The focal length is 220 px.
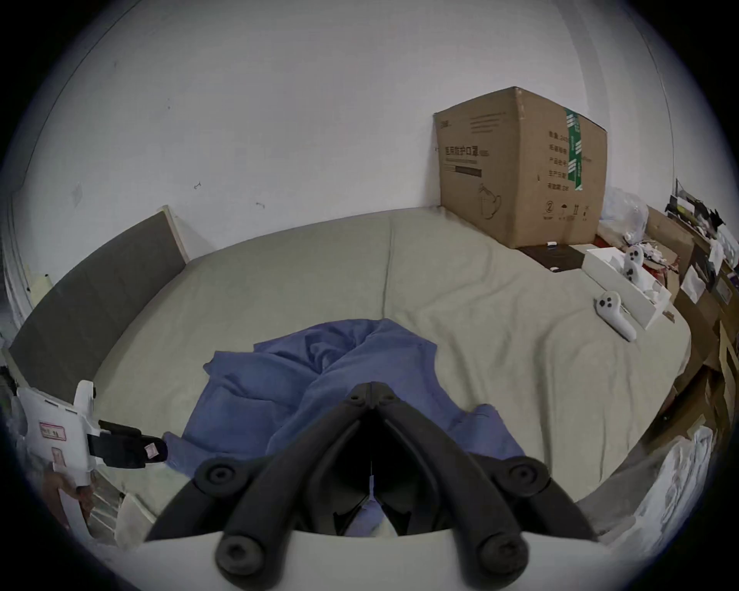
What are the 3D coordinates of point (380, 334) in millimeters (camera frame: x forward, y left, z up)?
(328, -17, -58)

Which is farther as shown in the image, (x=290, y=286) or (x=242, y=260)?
(x=242, y=260)

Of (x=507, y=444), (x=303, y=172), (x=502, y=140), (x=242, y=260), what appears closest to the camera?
(x=507, y=444)

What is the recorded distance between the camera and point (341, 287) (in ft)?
1.645

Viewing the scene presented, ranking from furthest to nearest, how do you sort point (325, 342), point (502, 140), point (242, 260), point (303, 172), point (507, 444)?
point (303, 172) → point (242, 260) → point (502, 140) → point (325, 342) → point (507, 444)

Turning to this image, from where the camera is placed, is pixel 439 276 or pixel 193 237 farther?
pixel 193 237

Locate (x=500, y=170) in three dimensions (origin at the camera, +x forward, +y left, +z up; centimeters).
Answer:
(52.4, -40.6, 38.7)

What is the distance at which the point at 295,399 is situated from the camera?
0.273 m

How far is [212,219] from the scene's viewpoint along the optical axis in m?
0.945

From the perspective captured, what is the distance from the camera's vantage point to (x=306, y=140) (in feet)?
2.701

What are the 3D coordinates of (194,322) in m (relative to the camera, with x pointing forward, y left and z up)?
(0.470, 0.476, -0.071)

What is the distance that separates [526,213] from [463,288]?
0.365 m

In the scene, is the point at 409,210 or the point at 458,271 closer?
the point at 458,271

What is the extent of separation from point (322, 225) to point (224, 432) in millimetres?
910

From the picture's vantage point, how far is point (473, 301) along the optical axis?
397mm

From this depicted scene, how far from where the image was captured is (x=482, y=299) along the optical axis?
0.397m

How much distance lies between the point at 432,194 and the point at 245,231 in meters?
1.009

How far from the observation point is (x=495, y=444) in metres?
0.172

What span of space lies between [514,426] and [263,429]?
321mm

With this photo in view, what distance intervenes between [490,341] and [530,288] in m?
0.205

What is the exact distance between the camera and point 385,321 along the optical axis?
1.227ft

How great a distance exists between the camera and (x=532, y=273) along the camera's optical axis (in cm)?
44.7

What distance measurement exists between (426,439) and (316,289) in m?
0.475
